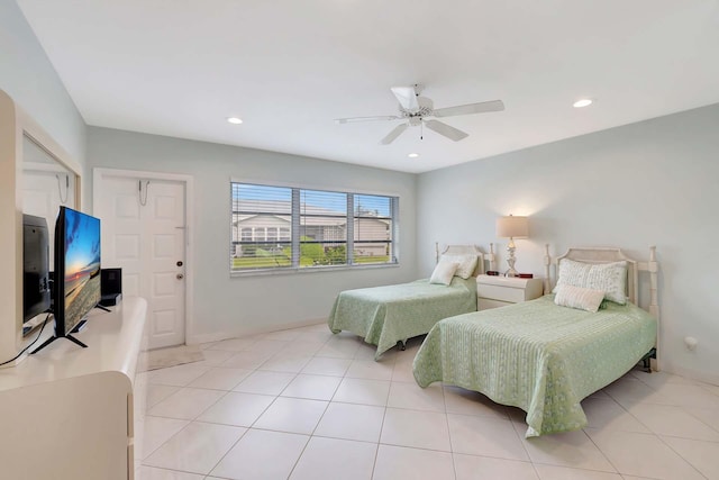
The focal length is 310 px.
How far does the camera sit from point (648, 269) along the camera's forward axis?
307 centimetres

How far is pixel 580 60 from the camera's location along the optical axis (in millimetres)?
2037

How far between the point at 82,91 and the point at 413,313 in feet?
11.9

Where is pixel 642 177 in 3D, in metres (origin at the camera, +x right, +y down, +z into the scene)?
(2.85, -0.64, 3.16)

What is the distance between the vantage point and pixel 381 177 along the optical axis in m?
5.28

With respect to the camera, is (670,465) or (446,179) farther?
(446,179)

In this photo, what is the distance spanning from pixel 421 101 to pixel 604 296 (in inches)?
103

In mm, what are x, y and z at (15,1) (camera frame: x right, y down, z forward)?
(-1687, -1167, 1532)

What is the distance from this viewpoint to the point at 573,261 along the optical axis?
352 centimetres

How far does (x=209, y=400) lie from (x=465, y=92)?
3176mm

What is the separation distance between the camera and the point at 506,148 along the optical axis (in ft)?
13.4

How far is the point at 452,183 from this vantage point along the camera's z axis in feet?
16.6

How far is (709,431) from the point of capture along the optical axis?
2094 mm

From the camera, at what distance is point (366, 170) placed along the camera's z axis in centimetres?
511

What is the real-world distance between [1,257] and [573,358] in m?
2.90

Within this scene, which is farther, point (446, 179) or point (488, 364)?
point (446, 179)

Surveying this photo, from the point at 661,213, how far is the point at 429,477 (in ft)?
10.8

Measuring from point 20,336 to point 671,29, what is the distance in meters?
3.36

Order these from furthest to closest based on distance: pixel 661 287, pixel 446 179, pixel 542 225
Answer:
1. pixel 446 179
2. pixel 542 225
3. pixel 661 287

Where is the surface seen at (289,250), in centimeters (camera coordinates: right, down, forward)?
(-100, 14, 443)

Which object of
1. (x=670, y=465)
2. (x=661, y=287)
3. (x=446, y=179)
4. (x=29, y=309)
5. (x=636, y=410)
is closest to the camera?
(x=29, y=309)

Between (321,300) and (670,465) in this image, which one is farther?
(321,300)

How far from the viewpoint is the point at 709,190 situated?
9.16ft
